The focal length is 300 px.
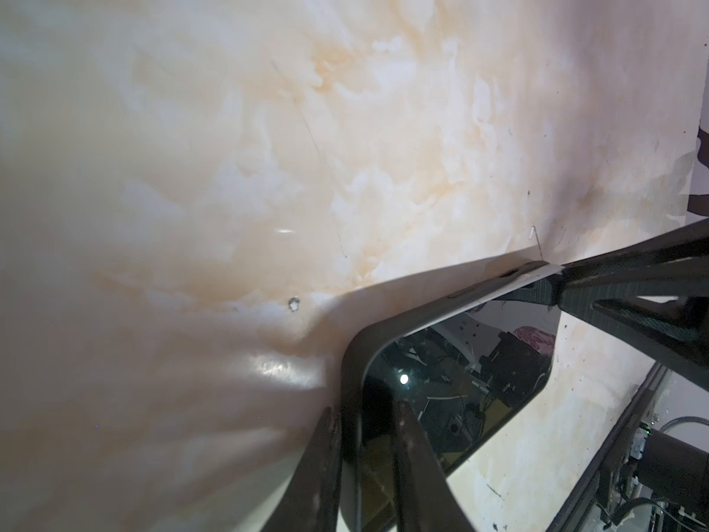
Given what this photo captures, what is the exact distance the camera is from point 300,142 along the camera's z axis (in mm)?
80

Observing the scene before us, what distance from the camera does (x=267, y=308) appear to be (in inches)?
3.22

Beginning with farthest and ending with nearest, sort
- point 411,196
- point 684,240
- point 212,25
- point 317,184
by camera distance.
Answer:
1. point 684,240
2. point 411,196
3. point 317,184
4. point 212,25

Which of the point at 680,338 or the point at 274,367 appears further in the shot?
the point at 680,338

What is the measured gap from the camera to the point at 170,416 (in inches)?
2.85

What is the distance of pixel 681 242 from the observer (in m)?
0.138

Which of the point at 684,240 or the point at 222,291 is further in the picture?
the point at 684,240

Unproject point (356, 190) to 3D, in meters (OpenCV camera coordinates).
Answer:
(0.001, -0.022, 0.092)

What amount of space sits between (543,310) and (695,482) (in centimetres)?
35.0

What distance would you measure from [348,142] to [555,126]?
142 millimetres

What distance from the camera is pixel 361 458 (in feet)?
0.313

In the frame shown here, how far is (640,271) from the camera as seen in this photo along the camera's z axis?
0.136m

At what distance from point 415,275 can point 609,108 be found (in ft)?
0.724

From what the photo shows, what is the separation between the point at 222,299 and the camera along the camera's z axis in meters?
0.075

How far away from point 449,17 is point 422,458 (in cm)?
13.2

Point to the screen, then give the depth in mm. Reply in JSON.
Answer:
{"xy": [453, 368], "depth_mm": 119}

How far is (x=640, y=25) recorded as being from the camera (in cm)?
22.5

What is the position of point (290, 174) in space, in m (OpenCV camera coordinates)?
(-0.017, -0.023, 0.080)
